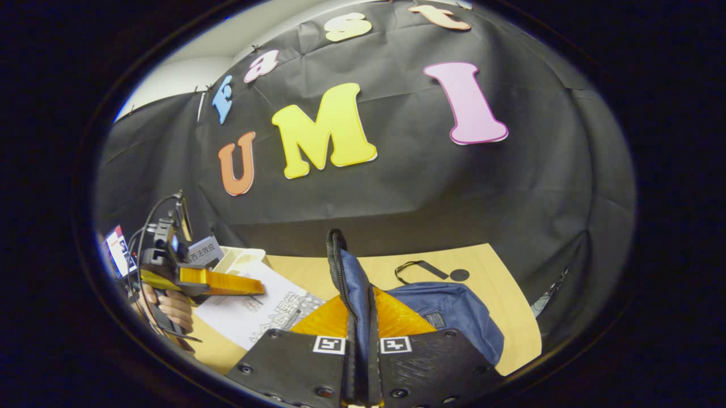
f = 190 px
Can you tell how far the wooden table at pixel (499, 294) is from the camera? Reply in plain English.
Answer: Depth: 29.6 cm.
Can you tell how far pixel (429, 243) is from the camera? Reply in plain English.
Answer: Depth: 54.9 cm.
Can you tell how far pixel (429, 113) is from the camera? Reply in plain English.
Answer: Depth: 39.9 cm.
Can you tell how far pixel (392, 202) is from the camera? Reply in plain English.
Answer: Depth: 51.4 cm.
Can you tell how far pixel (404, 250) is from the camera? Reply in plain English.
Answer: Depth: 57.8 cm.
Can you tell how far pixel (291, 238) is from the camera? Reply in plain English.
Answer: Depth: 67.6 cm.
